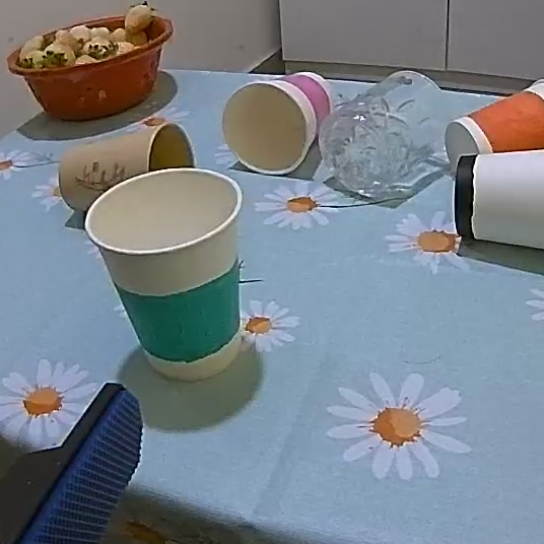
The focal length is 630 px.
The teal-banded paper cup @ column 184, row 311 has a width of 6 cm.
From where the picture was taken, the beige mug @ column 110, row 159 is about 41 cm away.
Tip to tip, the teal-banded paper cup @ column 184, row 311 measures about 10 cm.
